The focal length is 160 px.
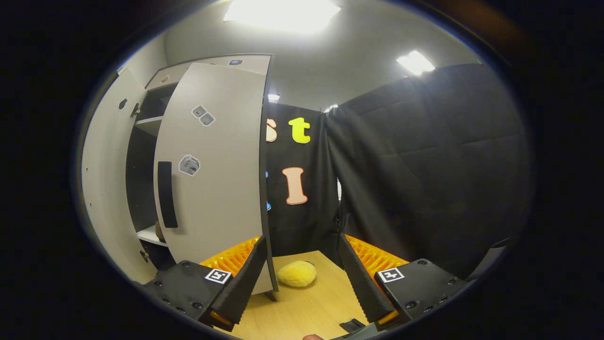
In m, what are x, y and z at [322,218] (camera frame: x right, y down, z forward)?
(0.179, 0.413, 1.134)

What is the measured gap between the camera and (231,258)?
3.67 inches

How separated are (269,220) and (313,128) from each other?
93.8 cm

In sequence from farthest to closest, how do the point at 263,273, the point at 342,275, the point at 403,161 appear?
the point at 403,161 > the point at 342,275 > the point at 263,273

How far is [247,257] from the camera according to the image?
10.0cm

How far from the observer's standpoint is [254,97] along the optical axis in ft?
1.179

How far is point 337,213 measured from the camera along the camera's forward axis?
113.6cm

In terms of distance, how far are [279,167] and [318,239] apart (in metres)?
0.721

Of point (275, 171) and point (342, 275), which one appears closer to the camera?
point (342, 275)

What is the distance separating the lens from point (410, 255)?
21.88 inches

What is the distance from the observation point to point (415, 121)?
620 mm

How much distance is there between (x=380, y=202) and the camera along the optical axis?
2.663 ft

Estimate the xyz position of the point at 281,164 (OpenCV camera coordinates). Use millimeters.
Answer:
(-142, -74, 1089)

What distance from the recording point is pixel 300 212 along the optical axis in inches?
43.20

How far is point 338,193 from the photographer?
1.174m

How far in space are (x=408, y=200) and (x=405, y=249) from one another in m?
0.325

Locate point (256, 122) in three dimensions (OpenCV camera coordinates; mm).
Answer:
(-116, -152, 364)

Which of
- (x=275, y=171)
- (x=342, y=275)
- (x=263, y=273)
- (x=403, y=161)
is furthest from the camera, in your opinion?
(x=275, y=171)

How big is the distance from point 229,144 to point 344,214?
3.379ft

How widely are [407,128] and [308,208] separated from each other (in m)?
0.936

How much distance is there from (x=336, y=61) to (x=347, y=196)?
190.5cm

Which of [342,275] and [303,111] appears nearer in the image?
[342,275]

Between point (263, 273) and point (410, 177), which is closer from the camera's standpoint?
point (263, 273)
